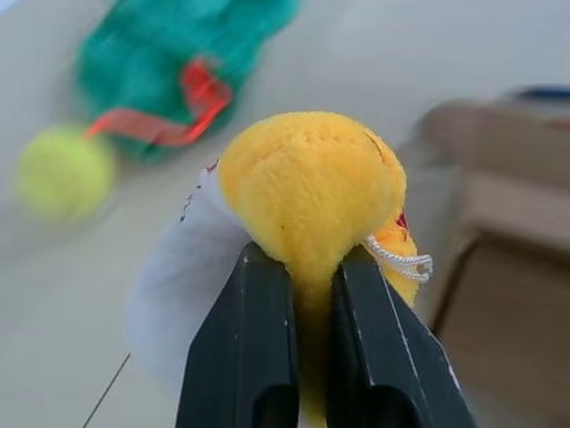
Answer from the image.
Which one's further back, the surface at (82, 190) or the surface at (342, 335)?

The surface at (82, 190).

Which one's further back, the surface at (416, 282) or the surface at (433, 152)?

The surface at (433, 152).

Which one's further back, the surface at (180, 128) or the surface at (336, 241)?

The surface at (180, 128).

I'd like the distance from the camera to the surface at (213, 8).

0.363 m.

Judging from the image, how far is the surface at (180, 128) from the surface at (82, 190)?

0.084 m.

